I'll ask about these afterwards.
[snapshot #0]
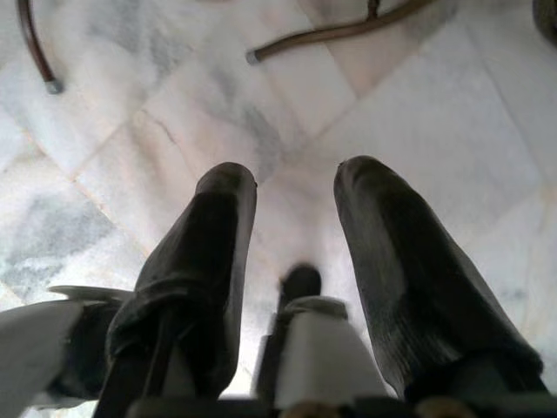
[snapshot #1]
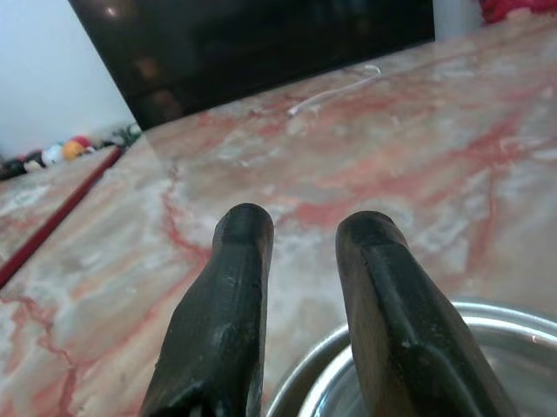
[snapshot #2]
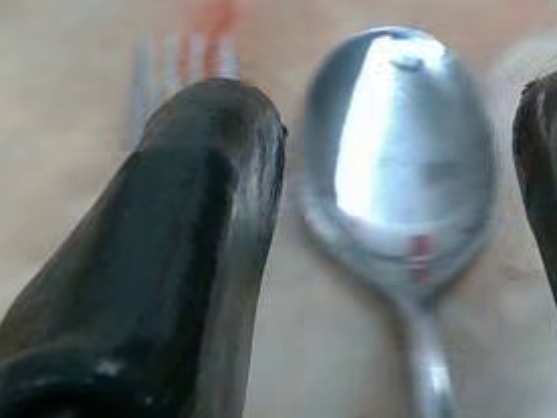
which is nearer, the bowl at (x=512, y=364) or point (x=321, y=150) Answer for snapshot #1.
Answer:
The bowl at (x=512, y=364).
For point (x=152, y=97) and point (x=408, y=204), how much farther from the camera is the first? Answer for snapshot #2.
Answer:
4.4 cm.
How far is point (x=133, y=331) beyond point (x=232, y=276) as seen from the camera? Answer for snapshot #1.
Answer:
24.4 cm.
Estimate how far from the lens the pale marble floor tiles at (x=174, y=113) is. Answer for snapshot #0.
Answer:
68.5 cm.
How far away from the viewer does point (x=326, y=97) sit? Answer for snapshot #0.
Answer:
66.4 cm.
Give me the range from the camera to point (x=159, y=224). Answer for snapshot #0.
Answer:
67.9 cm.
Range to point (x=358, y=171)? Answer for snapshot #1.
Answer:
41.1 cm.
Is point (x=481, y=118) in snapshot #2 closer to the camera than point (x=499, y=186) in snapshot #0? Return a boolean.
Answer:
True
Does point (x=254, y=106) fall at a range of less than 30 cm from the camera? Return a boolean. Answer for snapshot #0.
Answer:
False
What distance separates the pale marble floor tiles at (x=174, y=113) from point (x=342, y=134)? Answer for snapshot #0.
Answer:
32.7 cm.
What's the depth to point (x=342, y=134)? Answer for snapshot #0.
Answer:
66.0 cm.
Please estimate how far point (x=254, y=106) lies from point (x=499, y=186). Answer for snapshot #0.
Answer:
48.3 cm.
